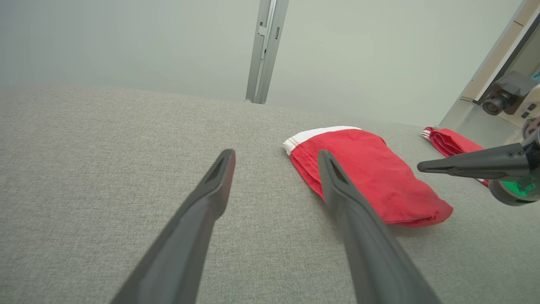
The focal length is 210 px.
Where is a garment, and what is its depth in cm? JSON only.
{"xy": [407, 205], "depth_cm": 21.0}
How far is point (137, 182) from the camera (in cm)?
21.6
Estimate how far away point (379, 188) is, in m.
0.219
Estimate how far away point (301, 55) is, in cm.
71.7
